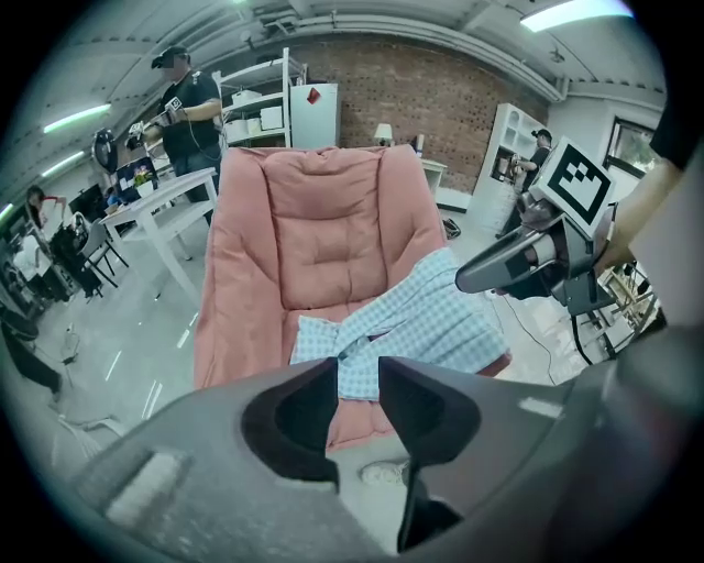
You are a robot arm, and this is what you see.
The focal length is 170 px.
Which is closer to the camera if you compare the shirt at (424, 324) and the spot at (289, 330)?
The shirt at (424, 324).

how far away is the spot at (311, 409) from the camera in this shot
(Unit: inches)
2.7 inches.

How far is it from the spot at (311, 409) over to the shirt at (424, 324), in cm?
34.7 centimetres.

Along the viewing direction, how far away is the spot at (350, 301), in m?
0.566 metres.

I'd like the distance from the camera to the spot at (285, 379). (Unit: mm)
61 millimetres.

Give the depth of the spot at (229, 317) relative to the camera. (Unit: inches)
10.9 inches.

